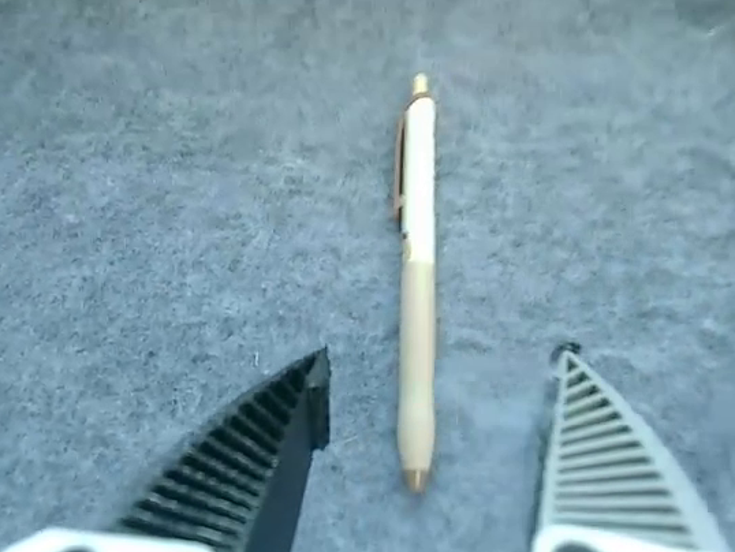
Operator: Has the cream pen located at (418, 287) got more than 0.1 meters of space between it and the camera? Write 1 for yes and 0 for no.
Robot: 1
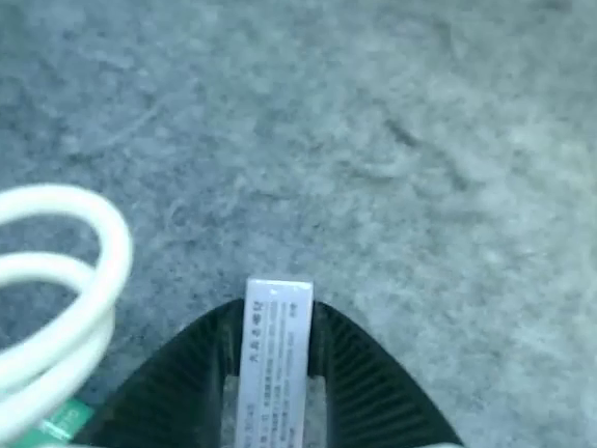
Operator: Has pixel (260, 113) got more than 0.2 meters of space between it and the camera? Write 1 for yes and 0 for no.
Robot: 0
